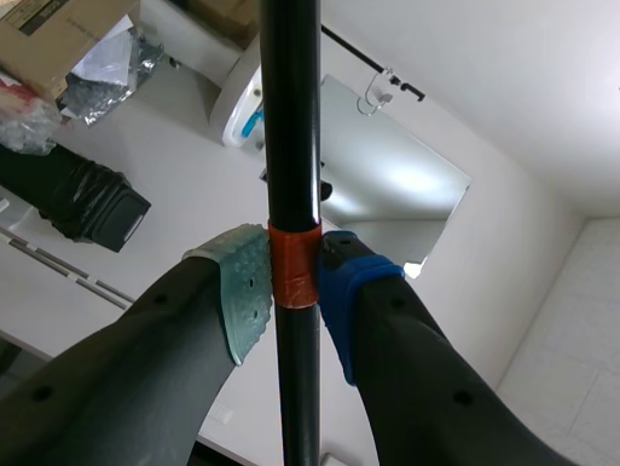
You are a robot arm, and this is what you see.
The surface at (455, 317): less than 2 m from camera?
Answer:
No.
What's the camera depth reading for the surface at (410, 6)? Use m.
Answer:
Roughly 1.80 m.
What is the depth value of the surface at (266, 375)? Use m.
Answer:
Roughly 2.26 m.
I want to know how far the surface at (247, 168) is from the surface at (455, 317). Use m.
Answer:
Roughly 1.28 m.
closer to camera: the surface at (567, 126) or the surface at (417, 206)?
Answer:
The surface at (567, 126).
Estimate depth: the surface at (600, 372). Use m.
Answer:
Roughly 1.89 m.
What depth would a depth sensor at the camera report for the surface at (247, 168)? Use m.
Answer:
Roughly 2.21 m.
